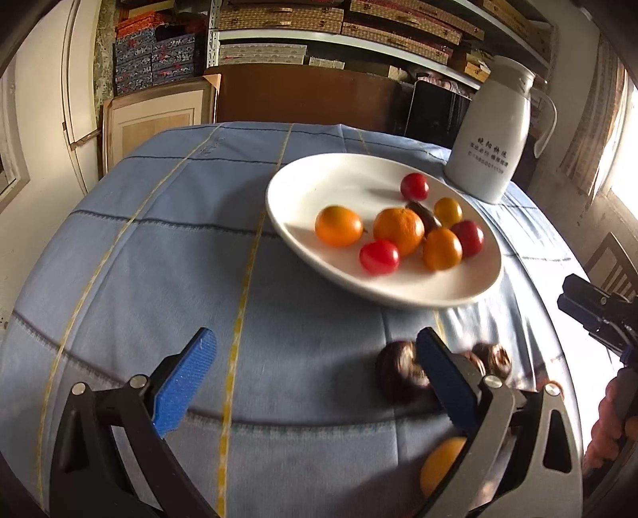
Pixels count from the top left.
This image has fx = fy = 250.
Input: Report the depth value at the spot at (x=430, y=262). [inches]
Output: ~8.1 inches
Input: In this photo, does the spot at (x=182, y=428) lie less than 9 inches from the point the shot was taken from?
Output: yep
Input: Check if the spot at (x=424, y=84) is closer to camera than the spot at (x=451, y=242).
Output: nope
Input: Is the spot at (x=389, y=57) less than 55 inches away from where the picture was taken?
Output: yep
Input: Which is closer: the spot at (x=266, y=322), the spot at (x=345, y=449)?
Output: the spot at (x=345, y=449)
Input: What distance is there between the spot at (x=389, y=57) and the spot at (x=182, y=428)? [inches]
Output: ~54.6 inches
